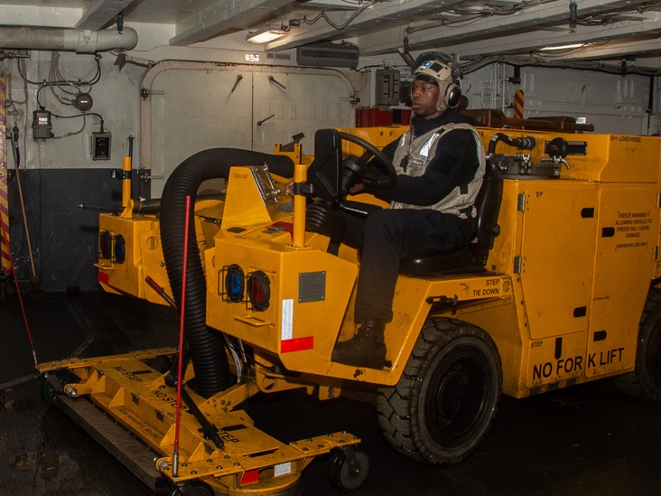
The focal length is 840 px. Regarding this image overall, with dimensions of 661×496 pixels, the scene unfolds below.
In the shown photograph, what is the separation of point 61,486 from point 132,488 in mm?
386

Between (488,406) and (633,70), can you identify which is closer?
(488,406)

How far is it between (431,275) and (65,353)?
12.6 feet

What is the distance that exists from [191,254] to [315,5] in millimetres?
4895

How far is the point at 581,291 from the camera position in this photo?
5.54m

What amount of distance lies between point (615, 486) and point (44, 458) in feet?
11.0

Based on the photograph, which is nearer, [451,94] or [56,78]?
[451,94]

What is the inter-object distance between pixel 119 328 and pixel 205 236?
11.4ft

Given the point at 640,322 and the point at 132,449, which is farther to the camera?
the point at 640,322

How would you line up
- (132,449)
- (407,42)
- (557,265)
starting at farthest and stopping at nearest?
(407,42), (557,265), (132,449)

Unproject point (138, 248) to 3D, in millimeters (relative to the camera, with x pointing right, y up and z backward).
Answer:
(-1186, 0, -5163)

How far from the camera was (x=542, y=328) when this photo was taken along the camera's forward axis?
5.35 m

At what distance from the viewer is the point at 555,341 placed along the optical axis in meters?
5.46

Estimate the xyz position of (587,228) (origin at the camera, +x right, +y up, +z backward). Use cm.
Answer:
(166, 13, -549)

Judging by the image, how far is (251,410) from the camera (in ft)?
19.8

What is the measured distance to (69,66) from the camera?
1010cm

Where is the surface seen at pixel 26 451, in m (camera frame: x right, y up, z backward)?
(-1.86, -1.24, -5.06)

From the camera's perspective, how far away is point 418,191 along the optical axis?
4738 mm

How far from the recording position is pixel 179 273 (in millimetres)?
4706

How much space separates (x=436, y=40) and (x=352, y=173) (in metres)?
6.20

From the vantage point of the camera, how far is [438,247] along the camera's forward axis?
4.86 metres

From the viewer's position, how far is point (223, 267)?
439 cm

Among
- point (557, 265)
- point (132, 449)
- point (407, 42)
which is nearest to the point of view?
point (132, 449)
